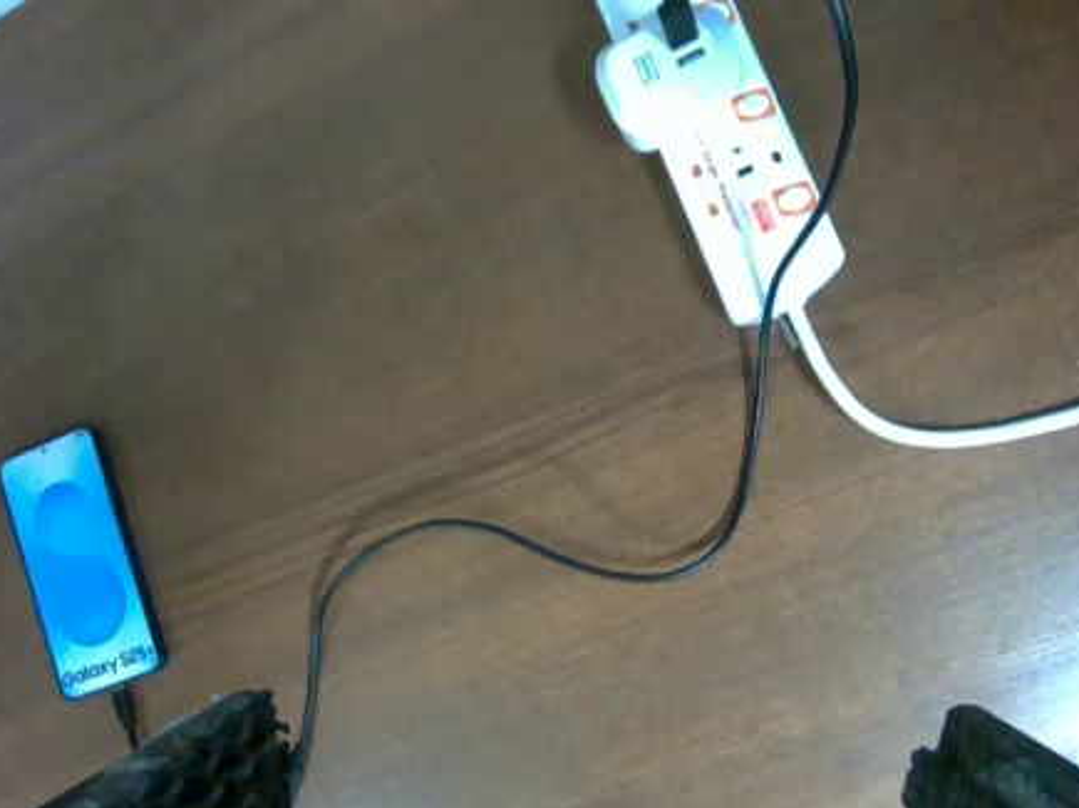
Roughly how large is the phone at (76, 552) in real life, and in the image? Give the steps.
Physical size ≈ 15.7 cm
Opposite edges: (43, 444), (118, 686)
Size in pixels = √((118 − 43)² + (686 − 444)²) = 253 px
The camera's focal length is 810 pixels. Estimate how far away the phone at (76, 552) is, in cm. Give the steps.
Distance from the camera = focal length × physical size / size in pixels = 810 × 15.7 / 253 = 50.3 cm
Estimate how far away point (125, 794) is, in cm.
6.7
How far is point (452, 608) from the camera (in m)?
0.457
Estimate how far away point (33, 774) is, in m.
0.499
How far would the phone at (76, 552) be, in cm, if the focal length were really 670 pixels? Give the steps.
Distance from the camera = focal length × physical size / size in pixels = 670 × 15.7 / 253 = 41.6 cm
